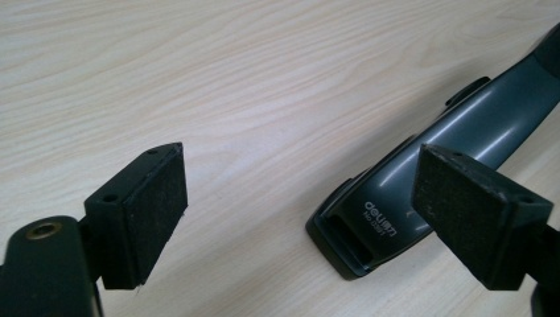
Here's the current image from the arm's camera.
Between the spot at pixel 484,292 and the spot at pixel 123,301, what's the distance, in cm? Answer in a sentence. That's roughly 22.1 cm.
Under 20 cm from the camera, the spot at pixel 190,303? (yes/no) Yes
What depth would a depth sensor at the camera report for the spot at pixel 123,301, in cm? Answer in a sentence. The depth is 15.0 cm.
Give me the range from the camera to the spot at pixel 31,40. (Unit: cm) Tell me briefly. 21.1 cm, roughly.
What's the z-distance of the spot at pixel 484,292 from the camera, in cm? Tell me briefly. Roughly 18.7 cm from the viewpoint.
